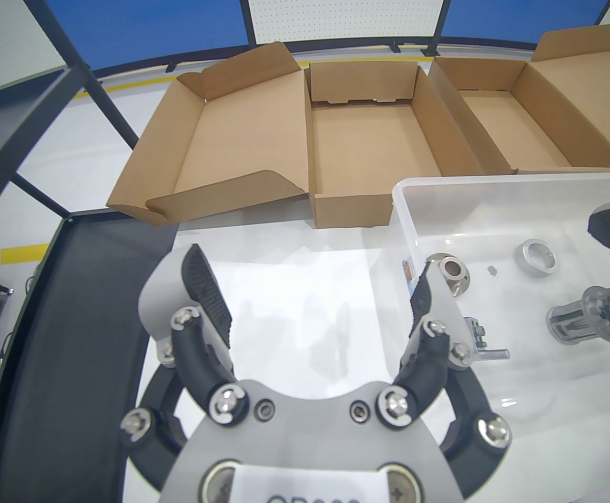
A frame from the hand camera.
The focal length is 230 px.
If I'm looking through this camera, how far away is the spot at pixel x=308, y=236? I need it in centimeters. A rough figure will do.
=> Approx. 30 centimeters
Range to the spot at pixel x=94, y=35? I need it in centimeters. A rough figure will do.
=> Approx. 116 centimeters
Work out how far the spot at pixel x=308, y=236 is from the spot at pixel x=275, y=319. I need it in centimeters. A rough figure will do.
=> Approx. 11 centimeters
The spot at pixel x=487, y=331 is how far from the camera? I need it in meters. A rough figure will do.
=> Approx. 0.24 meters
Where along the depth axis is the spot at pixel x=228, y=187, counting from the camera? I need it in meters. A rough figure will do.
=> Approx. 0.24 meters
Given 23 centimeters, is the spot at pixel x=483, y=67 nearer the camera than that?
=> No
